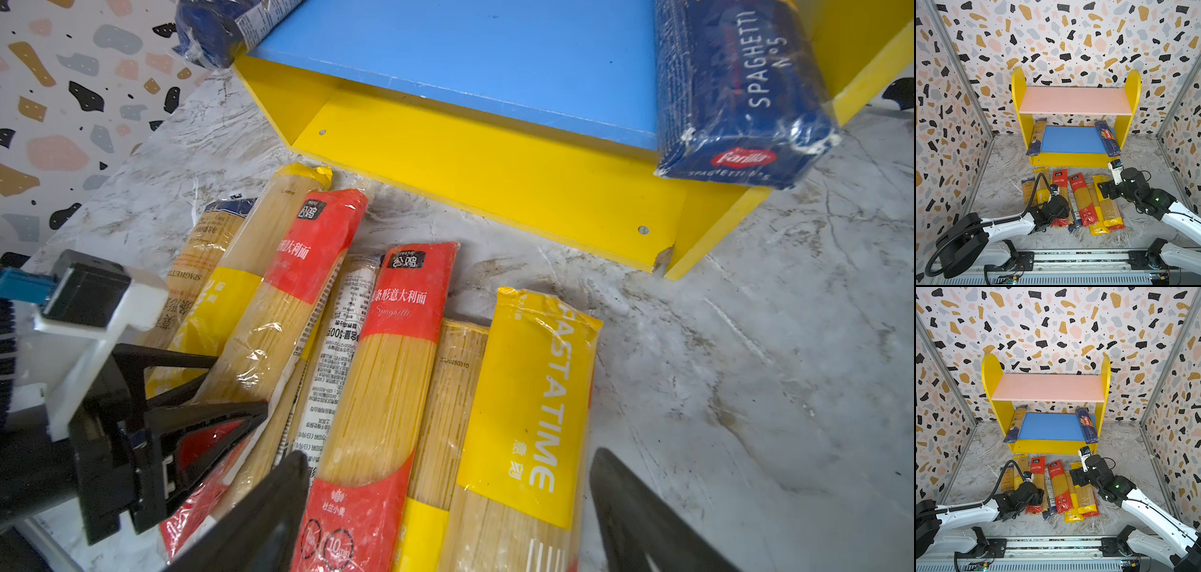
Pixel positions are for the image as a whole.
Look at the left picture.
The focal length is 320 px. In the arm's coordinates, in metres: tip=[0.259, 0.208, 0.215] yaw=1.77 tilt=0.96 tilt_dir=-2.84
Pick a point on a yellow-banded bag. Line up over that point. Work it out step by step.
Yellow-banded bag: at (533, 396)
Where the gripper would land: (478, 466)
Error right in the picture ≈ 0.042 m
Error up in the picture ≈ 0.042 m
Picture right, in the arm's axes = (cos(yaw), sin(yaw)) = (cos(1.77), sin(1.77)) = (-0.198, 0.980)
Picture up, in the arm's axes = (-sin(yaw), cos(yaw)) = (-0.980, -0.198)
Move = error right × picture right + error up × picture up = 0.042 × (-0.198, 0.980) + 0.042 × (-0.980, -0.198) = (-0.049, 0.033) m
New position = tip + move = (0.259, 0.208) + (-0.049, 0.033) = (0.210, 0.241) m
Distance to move = √((-0.049)² + 0.033²) = 0.059 m
Lined up already (within 0.02 m)? 0.059 ≥ 0.02, so no
